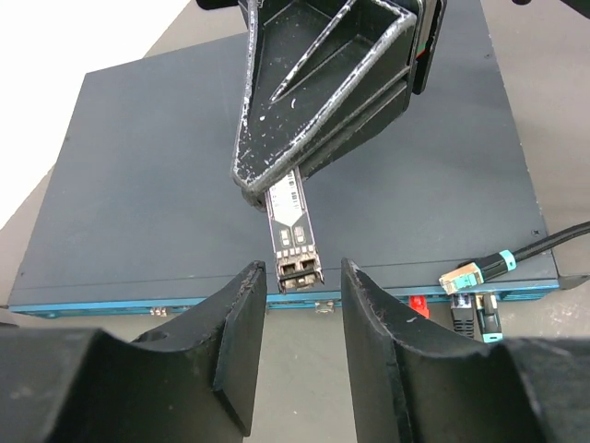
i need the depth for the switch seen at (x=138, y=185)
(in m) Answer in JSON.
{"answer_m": 0.344}
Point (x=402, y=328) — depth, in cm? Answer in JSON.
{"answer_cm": 7.9}
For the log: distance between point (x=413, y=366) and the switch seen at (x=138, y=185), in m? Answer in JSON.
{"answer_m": 0.348}
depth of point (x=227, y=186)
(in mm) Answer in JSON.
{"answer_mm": 314}
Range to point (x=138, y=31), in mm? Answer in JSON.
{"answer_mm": 504}
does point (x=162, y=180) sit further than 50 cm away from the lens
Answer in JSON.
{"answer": false}
